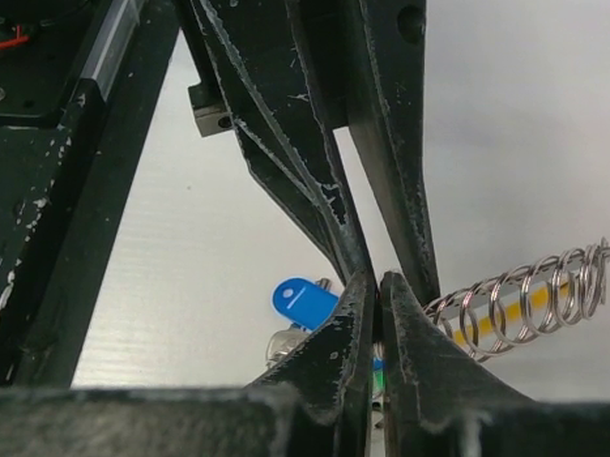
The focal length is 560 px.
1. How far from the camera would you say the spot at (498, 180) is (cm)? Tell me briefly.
Measured from the camera, the spot at (498, 180) is 32.3 centimetres away.
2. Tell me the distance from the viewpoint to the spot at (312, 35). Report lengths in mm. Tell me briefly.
Relative to the camera, the spot at (312, 35) sits at a depth of 164 millimetres.
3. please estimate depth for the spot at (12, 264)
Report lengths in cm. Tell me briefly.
The estimated depth of the spot at (12, 264) from the camera is 30.0 centimetres.
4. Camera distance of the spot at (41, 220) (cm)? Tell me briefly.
The spot at (41, 220) sits 31.5 centimetres from the camera.
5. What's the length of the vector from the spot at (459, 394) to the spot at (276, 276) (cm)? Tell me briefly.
The 3D distance between the spot at (459, 394) and the spot at (276, 276) comes to 22.4 centimetres.
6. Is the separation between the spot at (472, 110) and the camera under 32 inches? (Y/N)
Y
